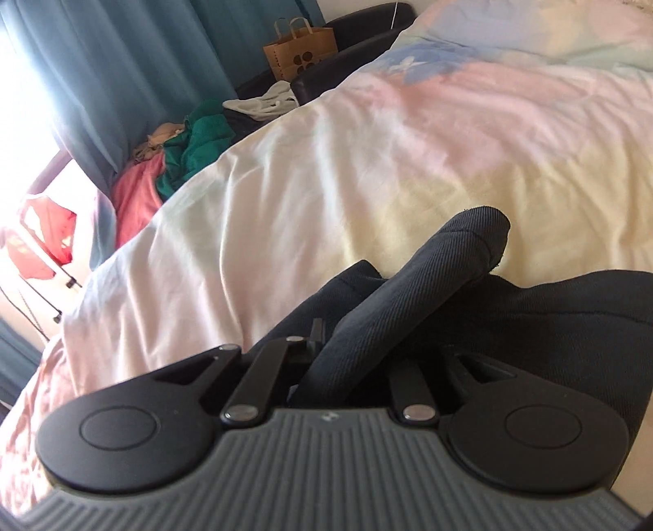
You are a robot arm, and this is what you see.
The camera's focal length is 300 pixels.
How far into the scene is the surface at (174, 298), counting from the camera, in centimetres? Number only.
25.8
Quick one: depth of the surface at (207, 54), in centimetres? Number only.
109.6
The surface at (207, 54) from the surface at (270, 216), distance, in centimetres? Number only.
130.1
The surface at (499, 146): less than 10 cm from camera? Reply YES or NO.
NO.
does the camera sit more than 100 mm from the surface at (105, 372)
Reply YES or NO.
YES.
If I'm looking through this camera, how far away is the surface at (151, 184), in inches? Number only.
36.1
